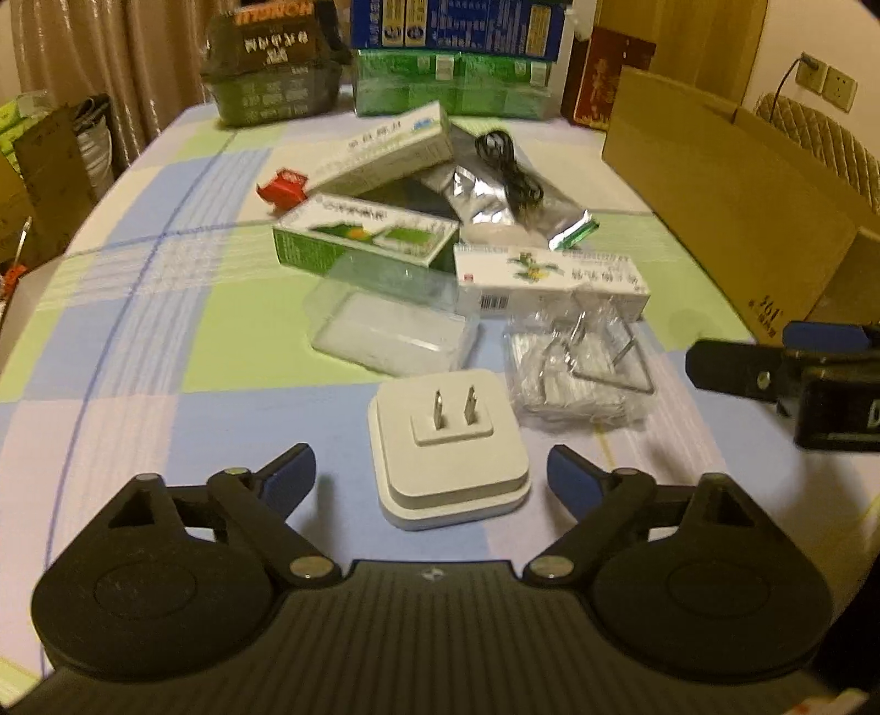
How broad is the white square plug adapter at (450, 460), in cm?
6 centimeters
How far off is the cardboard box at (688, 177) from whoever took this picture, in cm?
30 centimeters
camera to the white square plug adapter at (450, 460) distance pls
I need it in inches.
6 inches
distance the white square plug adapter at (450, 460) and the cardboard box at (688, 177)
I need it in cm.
34 centimeters
